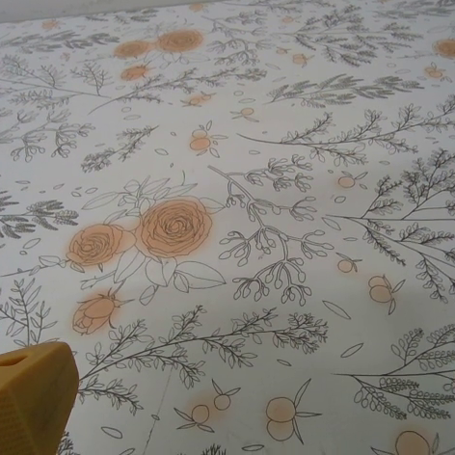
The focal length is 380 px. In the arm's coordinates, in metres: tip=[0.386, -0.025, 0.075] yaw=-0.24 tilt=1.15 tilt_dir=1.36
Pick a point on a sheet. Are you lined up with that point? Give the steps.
Sheet: at (267, 204)
Spot straight below the gripper: (277, 419)
Offset right in the image ~ -0.003 m
Offset up in the image ~ 0.106 m
Image right, in the arm's axes = (cos(yaw), sin(yaw)) = (cos(-0.24), sin(-0.24)) = (0.971, -0.238)
Image up, in the arm's axes = (-sin(yaw), cos(yaw)) = (0.238, 0.971)
Move = offset right * image right + offset up * image up = -0.003 * (0.971, -0.238) + 0.106 * (0.238, 0.971) = (0.022, 0.104) m
Goal = tip + move = (0.386, -0.025) + (0.022, 0.104) = (0.408, 0.079) m
Distance to move = sqrt(0.022**2 + 0.104**2) = 0.106 m
Lined up (within 0.02 m)? 0.106 >= 0.02, so no
